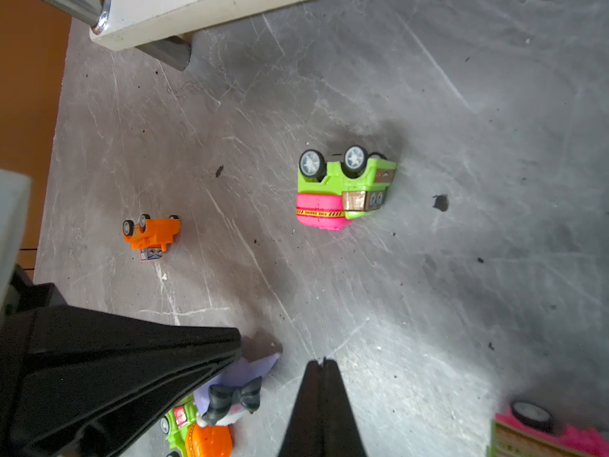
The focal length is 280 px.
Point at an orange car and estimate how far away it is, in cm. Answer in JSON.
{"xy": [149, 238], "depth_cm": 23.5}
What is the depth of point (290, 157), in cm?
18.6
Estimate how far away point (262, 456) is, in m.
0.18
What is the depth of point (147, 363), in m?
0.12
